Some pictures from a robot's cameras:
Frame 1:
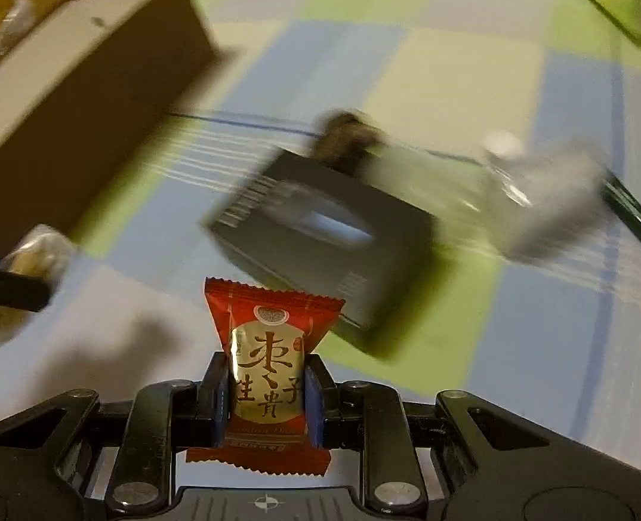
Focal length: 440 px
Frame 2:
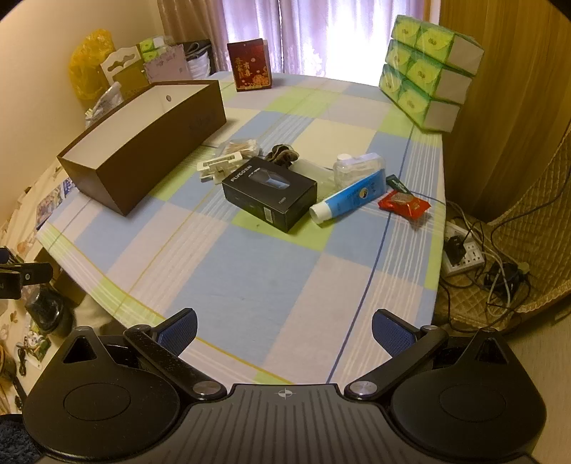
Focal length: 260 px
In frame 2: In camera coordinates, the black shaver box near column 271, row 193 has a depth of 37.9 centimeters.
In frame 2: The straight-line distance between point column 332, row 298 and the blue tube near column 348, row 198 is 15.4 centimeters.
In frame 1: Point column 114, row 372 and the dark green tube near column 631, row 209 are 38.6 centimeters apart.
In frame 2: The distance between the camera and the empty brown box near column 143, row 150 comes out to 42.3 centimeters.
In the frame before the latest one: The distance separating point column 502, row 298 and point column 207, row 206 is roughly 23.7 centimeters.
